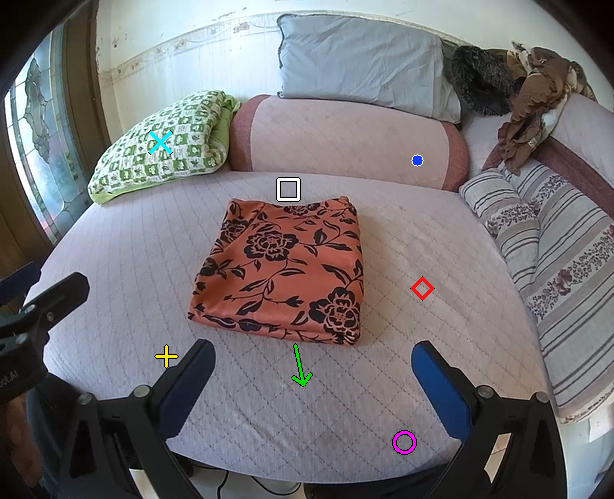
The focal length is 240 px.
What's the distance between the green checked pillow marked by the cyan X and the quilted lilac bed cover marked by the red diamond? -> Just about 740 millimetres.
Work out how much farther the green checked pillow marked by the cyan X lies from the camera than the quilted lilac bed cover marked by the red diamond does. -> My estimate is 142 millimetres.
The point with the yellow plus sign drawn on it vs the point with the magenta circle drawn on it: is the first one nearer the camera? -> no
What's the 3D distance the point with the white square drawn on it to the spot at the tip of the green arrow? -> Around 469 millimetres.
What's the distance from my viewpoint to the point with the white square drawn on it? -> The depth is 579 millimetres.
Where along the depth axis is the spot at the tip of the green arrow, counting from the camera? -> 256 millimetres or so.
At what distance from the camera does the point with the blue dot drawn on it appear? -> About 640 millimetres.
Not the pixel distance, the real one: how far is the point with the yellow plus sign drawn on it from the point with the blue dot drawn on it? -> Roughly 802 millimetres.
